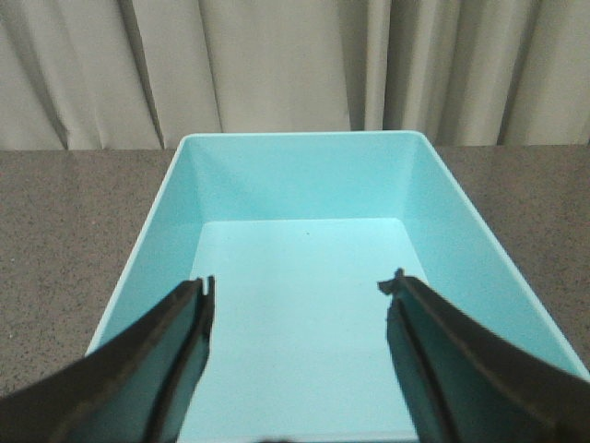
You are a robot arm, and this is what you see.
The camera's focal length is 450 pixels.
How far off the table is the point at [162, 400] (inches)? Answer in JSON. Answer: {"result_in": 8.1}
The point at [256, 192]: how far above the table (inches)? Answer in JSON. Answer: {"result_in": 1.5}
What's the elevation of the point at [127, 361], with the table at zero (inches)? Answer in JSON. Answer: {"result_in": 8.7}
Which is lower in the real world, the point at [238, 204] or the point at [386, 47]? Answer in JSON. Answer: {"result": "point at [238, 204]"}
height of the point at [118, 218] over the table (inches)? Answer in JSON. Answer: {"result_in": 0.0}
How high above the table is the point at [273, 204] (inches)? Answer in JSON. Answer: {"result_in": 1.0}
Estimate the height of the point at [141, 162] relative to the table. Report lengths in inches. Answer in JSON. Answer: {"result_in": 0.0}
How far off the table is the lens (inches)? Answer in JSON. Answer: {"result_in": 11.2}
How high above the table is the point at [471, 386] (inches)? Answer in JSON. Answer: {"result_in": 8.5}
